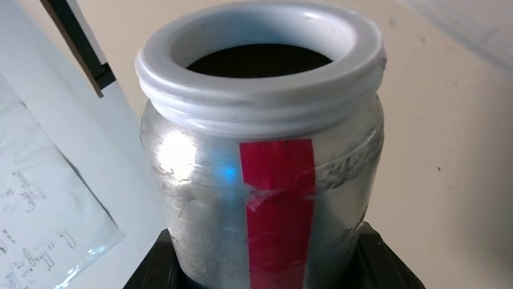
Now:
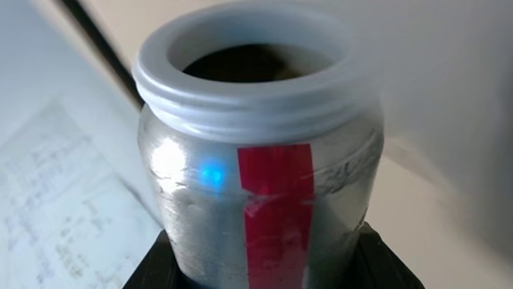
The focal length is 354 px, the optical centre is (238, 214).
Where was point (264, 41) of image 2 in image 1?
moved
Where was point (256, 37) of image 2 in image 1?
moved
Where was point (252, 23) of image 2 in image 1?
moved
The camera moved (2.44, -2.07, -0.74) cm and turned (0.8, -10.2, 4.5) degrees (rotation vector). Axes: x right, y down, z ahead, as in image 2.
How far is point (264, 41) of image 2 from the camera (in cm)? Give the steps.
In image 1: it moved, so can't triangulate
Depth ≈ 7.6 cm
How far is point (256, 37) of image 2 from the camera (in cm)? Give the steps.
In image 1: it moved, so can't triangulate
Depth ≈ 7.5 cm
